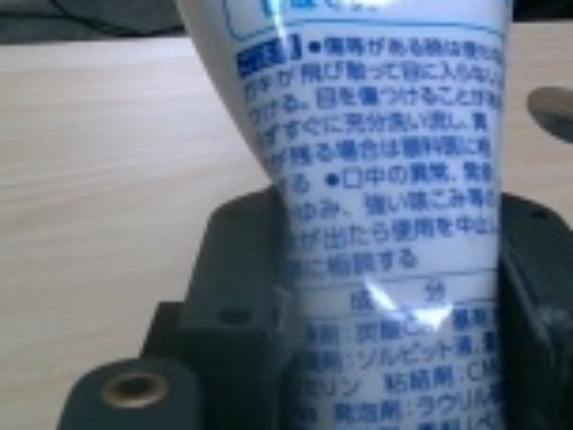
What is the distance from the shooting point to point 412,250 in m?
0.085

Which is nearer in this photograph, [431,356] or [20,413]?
[431,356]

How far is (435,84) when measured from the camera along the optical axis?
89 mm

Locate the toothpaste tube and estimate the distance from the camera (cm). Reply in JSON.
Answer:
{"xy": [371, 152], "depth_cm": 8.7}

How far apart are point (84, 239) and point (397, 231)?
24.7cm

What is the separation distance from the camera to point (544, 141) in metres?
0.412

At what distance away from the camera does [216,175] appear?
1.156ft

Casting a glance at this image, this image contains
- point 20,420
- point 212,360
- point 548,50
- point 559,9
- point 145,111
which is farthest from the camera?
point 559,9

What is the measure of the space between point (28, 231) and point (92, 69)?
10.4cm

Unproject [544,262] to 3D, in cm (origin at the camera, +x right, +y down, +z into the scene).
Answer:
(2.8, 0.5, 8.7)

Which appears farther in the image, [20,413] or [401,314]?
[20,413]

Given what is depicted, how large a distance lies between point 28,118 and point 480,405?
0.307 meters

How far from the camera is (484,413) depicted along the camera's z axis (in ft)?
0.277

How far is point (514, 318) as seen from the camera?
0.274ft

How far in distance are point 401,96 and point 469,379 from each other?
0.100 ft

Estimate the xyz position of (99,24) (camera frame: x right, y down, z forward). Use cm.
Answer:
(-33.3, -34.1, 147.1)

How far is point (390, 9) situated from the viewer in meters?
0.089

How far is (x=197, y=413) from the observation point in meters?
0.067
